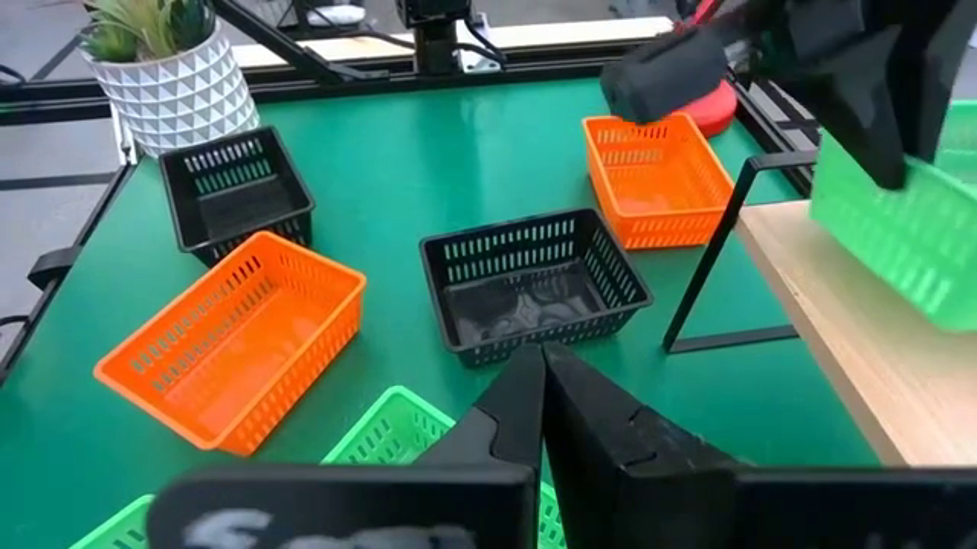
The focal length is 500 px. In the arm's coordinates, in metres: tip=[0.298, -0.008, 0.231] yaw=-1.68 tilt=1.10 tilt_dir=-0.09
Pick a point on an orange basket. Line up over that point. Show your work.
Orange basket: pixel (222, 360)
Where the gripper would land: below the picture
Error right in the picture ≈ -0.224 m
Error up in the picture ≈ 0.150 m
Picture right, in the arm's axes = (cos(yaw), sin(yaw)) = (cos(-1.68), sin(-1.68)) = (-0.109, -0.994)
Picture up, in the arm's axes = (-sin(yaw), cos(yaw)) = (0.994, -0.109)
Move = error right × picture right + error up × picture up = -0.224 × (-0.109, -0.994) + 0.150 × (0.994, -0.109) = (0.174, 0.206) m
Target = tip + move = (0.298, -0.008) + (0.174, 0.206) = (0.472, 0.198) m
Distance to move = √(0.174² + 0.206²) = 0.270 m
Lined up before the move (within 0.02 m)? 0.270 ≥ 0.02, so no
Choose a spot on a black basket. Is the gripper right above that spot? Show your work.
Black basket: pixel (535, 281)
Where the gripper would land: below the picture
Error right in the picture ≈ 0.018 m
Error up in the picture ≈ 0.228 m
Picture right, in the arm's axes = (cos(yaw), sin(yaw)) = (cos(-1.68), sin(-1.68)) = (-0.109, -0.994)
Picture up, in the arm's axes = (-sin(yaw), cos(yaw)) = (0.994, -0.109)
Move = error right × picture right + error up × picture up = 0.018 × (-0.109, -0.994) + 0.228 × (0.994, -0.109) = (0.225, -0.043) m
Target = tip + move = (0.298, -0.008) + (0.225, -0.043) = (0.523, -0.051) m
Distance to move = √(0.225² + (-0.043)²) = 0.229 m
Lined up (within 0.02 m)? 0.229 ≥ 0.02, so no
